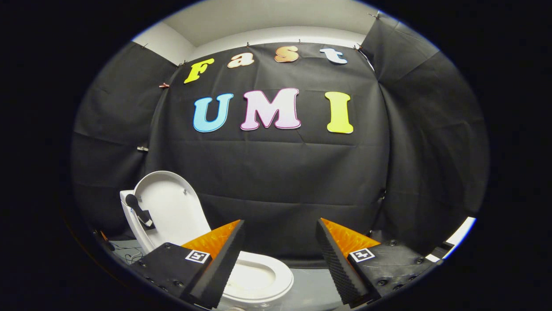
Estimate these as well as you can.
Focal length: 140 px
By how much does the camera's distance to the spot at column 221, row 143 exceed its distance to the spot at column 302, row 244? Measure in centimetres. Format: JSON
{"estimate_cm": 19.4}
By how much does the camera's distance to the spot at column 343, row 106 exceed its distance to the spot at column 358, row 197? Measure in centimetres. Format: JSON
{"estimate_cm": 12.0}
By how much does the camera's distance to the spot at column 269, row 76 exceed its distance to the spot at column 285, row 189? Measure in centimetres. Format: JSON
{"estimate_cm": 17.0}
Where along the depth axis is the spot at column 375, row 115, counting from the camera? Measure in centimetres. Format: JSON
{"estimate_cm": 76.5}
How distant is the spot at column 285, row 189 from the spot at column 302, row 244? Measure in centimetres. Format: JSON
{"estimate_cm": 40.2}
